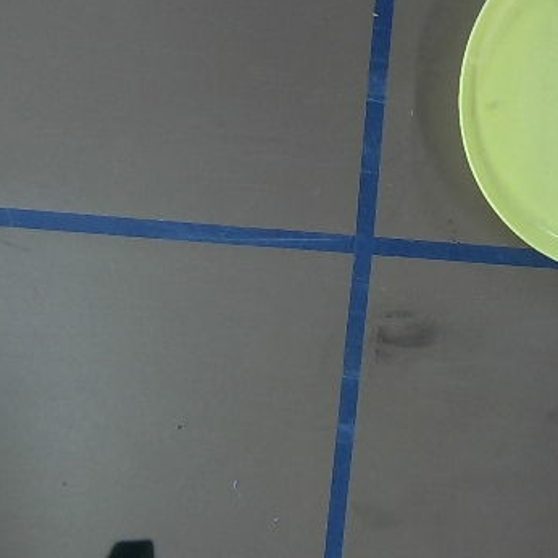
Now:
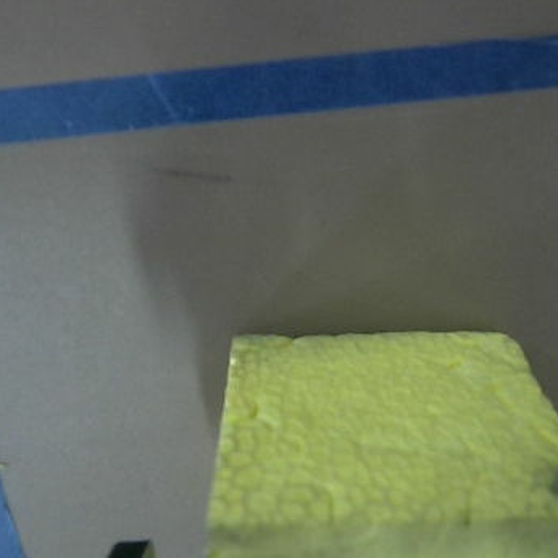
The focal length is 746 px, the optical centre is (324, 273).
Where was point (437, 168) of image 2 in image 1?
[105, 259]
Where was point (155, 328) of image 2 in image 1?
out of view
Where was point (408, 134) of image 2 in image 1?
[95, 245]
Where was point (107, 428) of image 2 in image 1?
out of view
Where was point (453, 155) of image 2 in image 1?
[111, 256]
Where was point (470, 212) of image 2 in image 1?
[116, 278]
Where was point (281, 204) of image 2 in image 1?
[46, 262]
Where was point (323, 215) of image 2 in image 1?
[61, 269]
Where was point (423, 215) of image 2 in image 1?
[98, 276]
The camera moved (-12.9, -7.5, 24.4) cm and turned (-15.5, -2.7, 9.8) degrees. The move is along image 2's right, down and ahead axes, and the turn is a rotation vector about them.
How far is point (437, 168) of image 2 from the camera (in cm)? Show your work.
Same point in image 1: (105, 259)
Lens distortion: small
Without the rotation = (105, 259) rotated by (15.5, 2.7, -9.8) degrees = (119, 90)
Shift in x = 119 − 437 = -318 px
Pixels from centre = 119 − 324 = -205 px
Depth = (focal length × move right − pixels from centre × move ahead) / shift = (746 × (-12.9) − (-205) × 24.4) / (-318) = (-9623.4 − (-5002)) / (-318) = -4621.4 / (-318) = 14.5 cm
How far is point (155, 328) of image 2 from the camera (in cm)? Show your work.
Same point in image 1: out of view, so can't triangulate
Estimated depth ≈ 15.6 cm
